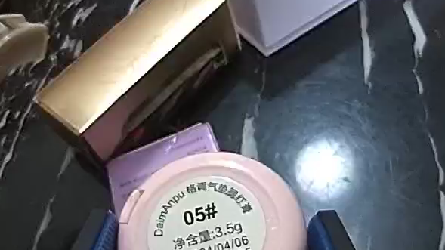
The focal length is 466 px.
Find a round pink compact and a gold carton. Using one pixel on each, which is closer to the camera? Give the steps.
Round pink compact: pixel (213, 246), depth: about 10.8 cm
Gold carton: pixel (141, 65), depth: about 20.8 cm
Comparison: 10.8 < 20.8
Closer to the camera: round pink compact
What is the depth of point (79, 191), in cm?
21.9
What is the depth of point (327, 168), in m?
0.20
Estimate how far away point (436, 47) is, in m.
0.22
